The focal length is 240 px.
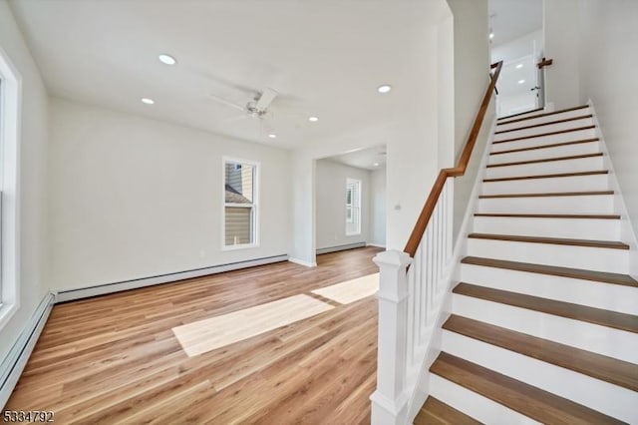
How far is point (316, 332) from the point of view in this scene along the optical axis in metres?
2.48

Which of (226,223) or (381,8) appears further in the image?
(226,223)

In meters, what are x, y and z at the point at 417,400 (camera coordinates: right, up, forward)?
(0.55, -1.06, 1.34)

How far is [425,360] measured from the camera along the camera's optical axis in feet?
4.58

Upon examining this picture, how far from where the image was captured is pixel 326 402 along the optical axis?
159 centimetres

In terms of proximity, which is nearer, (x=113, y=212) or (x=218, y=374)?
(x=218, y=374)

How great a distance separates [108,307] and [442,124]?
14.3 feet

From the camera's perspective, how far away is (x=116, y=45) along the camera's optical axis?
215 cm

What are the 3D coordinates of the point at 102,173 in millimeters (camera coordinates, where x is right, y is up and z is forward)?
(-3162, 574, 3479)

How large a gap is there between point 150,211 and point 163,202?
249 mm

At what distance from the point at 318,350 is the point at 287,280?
7.05ft

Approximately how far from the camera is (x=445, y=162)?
1973mm

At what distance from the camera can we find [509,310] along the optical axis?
148 cm

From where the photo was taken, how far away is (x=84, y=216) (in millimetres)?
3346

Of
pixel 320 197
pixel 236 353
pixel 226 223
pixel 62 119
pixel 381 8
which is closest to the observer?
pixel 381 8

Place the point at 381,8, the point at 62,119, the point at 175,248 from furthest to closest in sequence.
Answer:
the point at 175,248
the point at 62,119
the point at 381,8

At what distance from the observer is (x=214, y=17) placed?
1860 millimetres

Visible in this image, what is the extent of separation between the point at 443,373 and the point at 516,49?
710 cm

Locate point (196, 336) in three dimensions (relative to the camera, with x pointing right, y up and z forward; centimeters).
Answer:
(-123, -125, 240)

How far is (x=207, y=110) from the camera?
3.53 metres

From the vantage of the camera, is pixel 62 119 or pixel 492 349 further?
pixel 62 119

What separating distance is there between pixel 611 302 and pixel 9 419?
367cm

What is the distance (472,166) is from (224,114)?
11.2 feet
